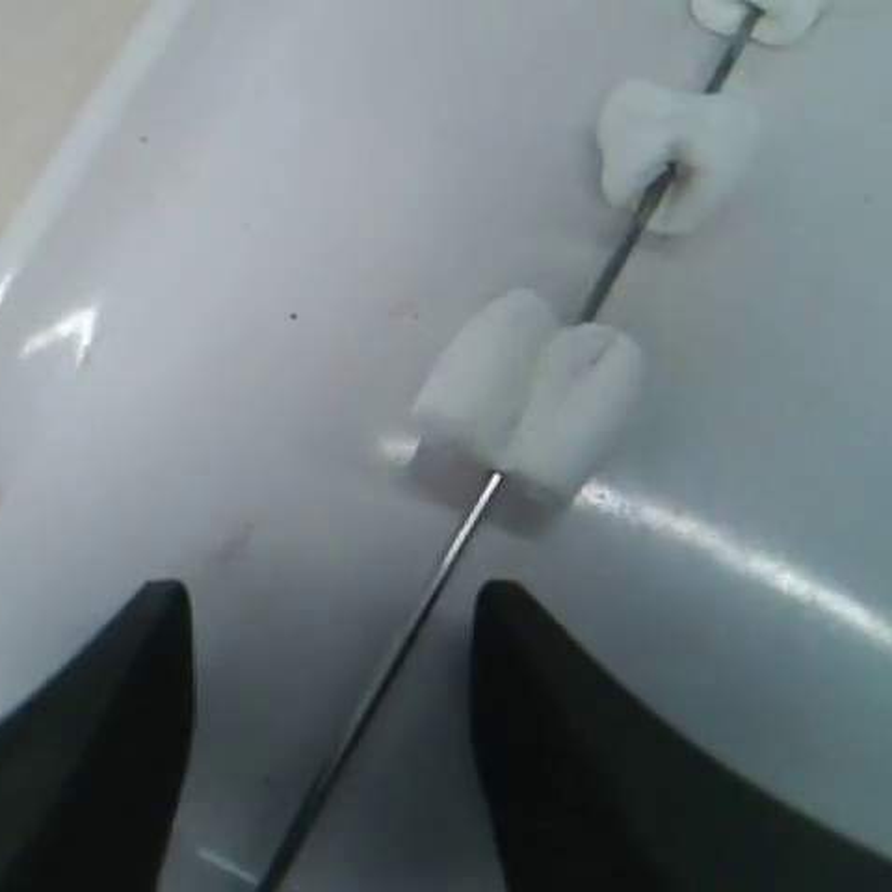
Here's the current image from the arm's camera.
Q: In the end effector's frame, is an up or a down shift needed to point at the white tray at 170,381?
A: up
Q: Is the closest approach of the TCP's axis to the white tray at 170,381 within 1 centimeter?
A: no
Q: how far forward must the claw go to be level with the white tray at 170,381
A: about 1.4 inches
